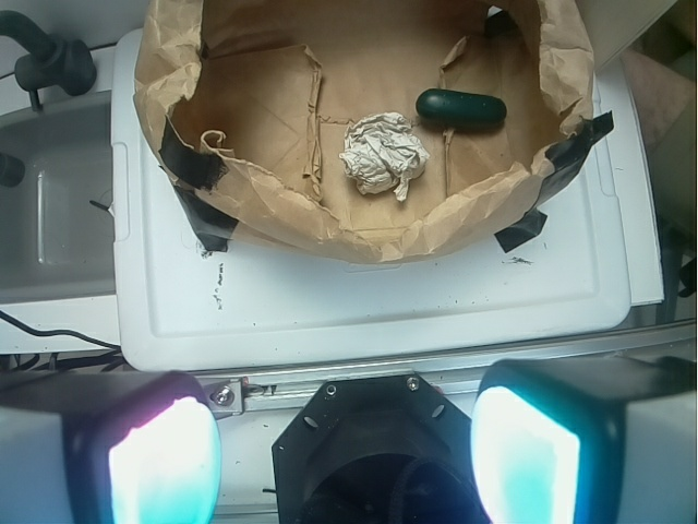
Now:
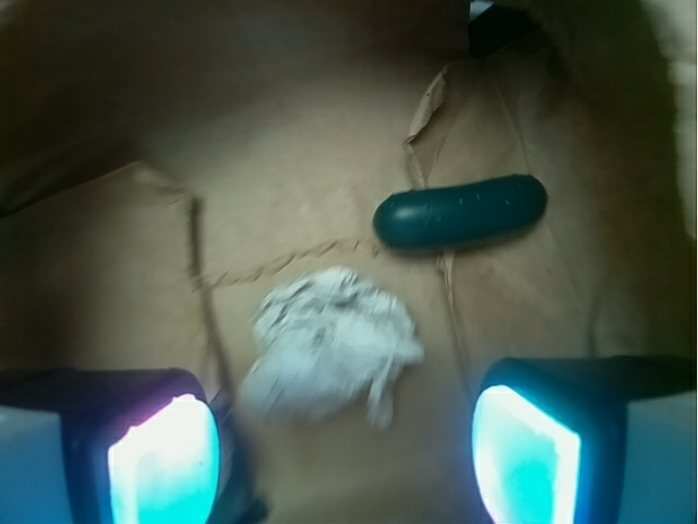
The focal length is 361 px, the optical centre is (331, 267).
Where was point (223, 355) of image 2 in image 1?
[320, 157]
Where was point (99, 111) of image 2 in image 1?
[286, 16]
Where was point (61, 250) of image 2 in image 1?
[241, 84]
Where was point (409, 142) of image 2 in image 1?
[442, 68]
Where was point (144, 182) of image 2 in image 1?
[300, 58]
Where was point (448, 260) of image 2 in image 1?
[450, 132]
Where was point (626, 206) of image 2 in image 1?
[544, 120]
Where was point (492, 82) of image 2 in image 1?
[492, 52]
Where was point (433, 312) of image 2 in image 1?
[435, 162]
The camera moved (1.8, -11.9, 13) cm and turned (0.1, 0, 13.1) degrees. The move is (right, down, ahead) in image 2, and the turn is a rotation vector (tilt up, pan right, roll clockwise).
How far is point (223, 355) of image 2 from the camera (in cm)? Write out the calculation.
In image 1: (320, 157)
Lens distortion: small
With the camera's turn undone = (320, 157) rotated by (-0.1, 0, -13.1) degrees = (295, 163)
Shift in y = 163 - 355 = -192 px
Pixels from centre = 163 - 267 = -104 px
Depth = (focal length * move down - pixels from centre * move ahead) / shift = (361 * (-11.9) - (-104) * 13) / (-192) = (-4295.9 - (-1352)) / (-192) = -2943.9 / (-192) = 15.3 cm
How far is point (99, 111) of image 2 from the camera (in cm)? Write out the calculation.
In image 1: (286, 16)
Lens distortion: too large to triangulate
Depth ~ 14.4 cm
